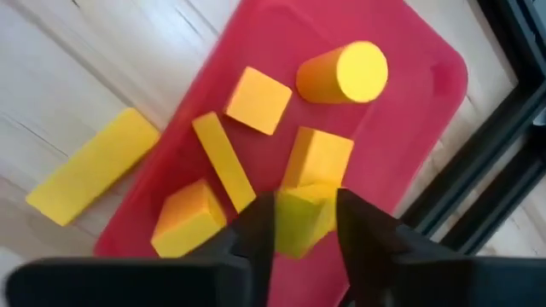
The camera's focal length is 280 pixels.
distance from point [233, 165] to the yellow block located at [299, 220]? -> 67mm
Is the yellow block located at [299, 220] more than 50mm from where the picture was taken? Return a boolean. -> true
Estimate the true distance between point [90, 78] and point [14, 199]. -> 83mm
How long would a straight line from point [138, 233] to point [213, 128] be? -> 90mm
Which is further off, point [138, 233] or point [213, 128]? -> point [138, 233]
What's the distance to point [14, 199] from the camera position? -> 159mm
